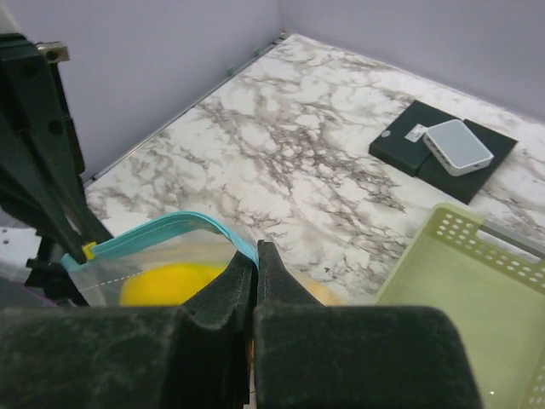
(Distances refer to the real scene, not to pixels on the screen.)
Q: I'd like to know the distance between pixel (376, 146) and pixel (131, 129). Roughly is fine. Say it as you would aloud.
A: fifty-seven centimetres
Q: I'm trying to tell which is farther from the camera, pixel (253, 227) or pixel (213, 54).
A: pixel (213, 54)
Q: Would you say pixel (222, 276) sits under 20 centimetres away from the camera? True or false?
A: true
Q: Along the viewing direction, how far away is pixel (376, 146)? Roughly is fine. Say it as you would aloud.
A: sixty-three centimetres
